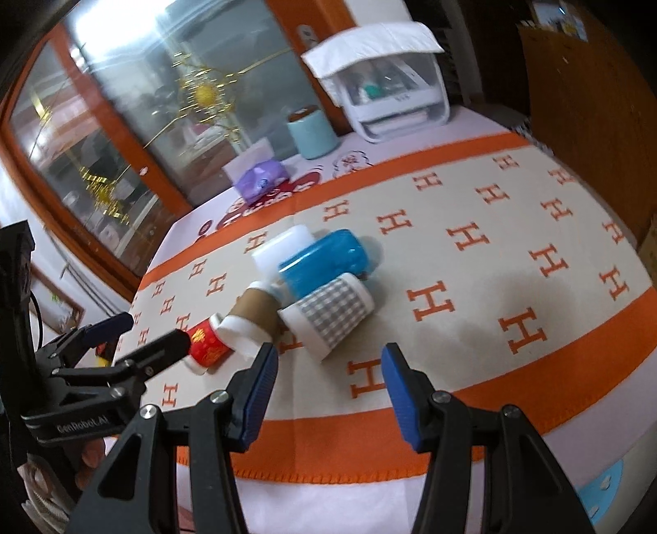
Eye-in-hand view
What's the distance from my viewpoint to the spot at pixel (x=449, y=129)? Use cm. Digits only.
48.2
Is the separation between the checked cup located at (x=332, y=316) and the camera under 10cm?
no
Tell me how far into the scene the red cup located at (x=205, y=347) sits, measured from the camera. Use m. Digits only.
0.304
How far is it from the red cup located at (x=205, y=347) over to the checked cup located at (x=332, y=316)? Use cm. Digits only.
18.9
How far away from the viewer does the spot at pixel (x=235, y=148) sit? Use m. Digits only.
0.708
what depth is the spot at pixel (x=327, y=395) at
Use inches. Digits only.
10.0
